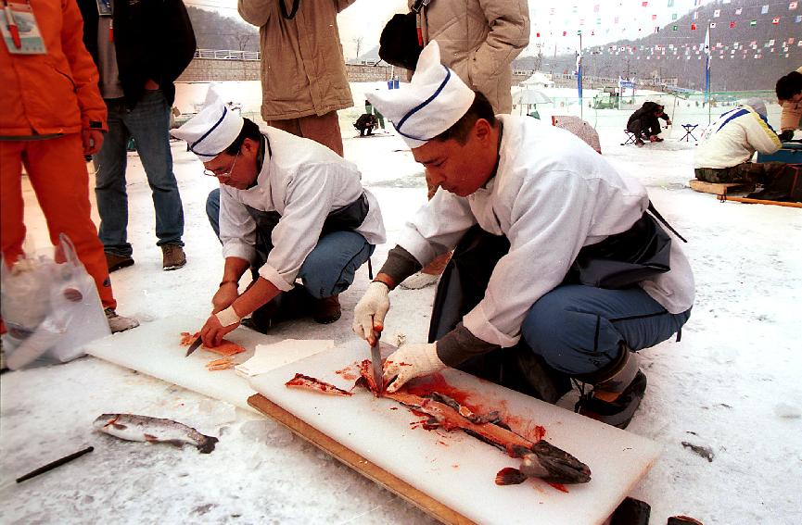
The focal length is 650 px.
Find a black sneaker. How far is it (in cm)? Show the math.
Location: (617, 406)
Endpoints: (583, 415), (645, 391)
Span in the image = sqrt((645 - 583)^2 + (415 - 391)^2) = 66 px
True span ≈ 18.8 cm
Depth = focal length * true span / span in the image = 650 * 18.8 / 66 = 185.2 cm
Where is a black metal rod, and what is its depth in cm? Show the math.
Location: (55, 464)
Endpoints: (17, 481), (94, 447)
Span in the image = sqrt((94 - 17)^2 + (481 - 447)^2) = 84 px
True span ≈ 22.1 cm
Depth = focal length * true span / span in the image = 650 * 22.1 / 84 = 171.0 cm
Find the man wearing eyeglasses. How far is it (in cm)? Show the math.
Location: (280, 218)
Endpoints: (213, 91), (321, 322)
Span in the image = sqrt((321 - 213)^2 + (322 - 91)^2) = 255 px
True span ≈ 92.2 cm
Depth = focal length * true span / span in the image = 650 * 92.2 / 255 = 235.0 cm
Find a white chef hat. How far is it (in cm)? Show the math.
Location: (425, 100)
Endpoints: (395, 127), (455, 73)
Span in the image = sqrt((455 - 395)^2 + (127 - 73)^2) = 81 px
True span ≈ 19.7 cm
Depth = focal length * true span / span in the image = 650 * 19.7 / 81 = 158.1 cm
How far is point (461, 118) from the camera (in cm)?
159.6
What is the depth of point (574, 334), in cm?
161.6
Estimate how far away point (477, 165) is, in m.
1.648
